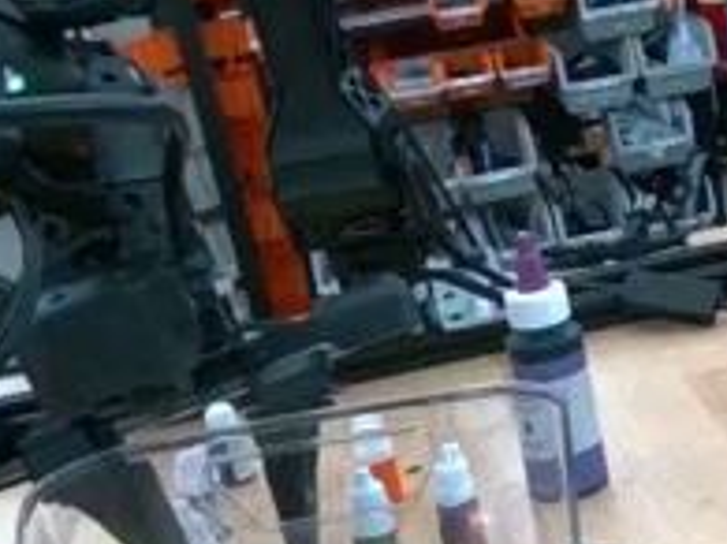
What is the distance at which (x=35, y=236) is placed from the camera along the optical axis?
1.395ft

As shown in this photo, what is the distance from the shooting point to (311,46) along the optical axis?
697 mm

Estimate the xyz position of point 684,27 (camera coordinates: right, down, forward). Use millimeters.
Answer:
(640, -488, 2358)

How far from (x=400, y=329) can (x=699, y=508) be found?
0.169 metres

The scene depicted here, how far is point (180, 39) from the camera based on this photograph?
2.669 meters

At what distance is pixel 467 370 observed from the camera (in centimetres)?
73.6

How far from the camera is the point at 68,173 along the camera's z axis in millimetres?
427

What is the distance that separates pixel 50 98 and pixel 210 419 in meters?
0.119

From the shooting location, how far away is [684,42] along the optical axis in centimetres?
234.6

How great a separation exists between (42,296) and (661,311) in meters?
0.436

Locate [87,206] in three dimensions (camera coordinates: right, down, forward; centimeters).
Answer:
(-8.9, -2.1, 43.2)

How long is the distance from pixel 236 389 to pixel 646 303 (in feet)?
1.211

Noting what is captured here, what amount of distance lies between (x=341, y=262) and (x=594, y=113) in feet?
5.490

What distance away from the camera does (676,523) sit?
493mm

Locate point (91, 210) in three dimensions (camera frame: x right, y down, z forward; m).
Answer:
(-0.088, -0.020, 0.433)

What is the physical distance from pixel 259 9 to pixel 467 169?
1805mm

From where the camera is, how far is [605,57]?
7.763 ft

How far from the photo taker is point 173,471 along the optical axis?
41.9 centimetres
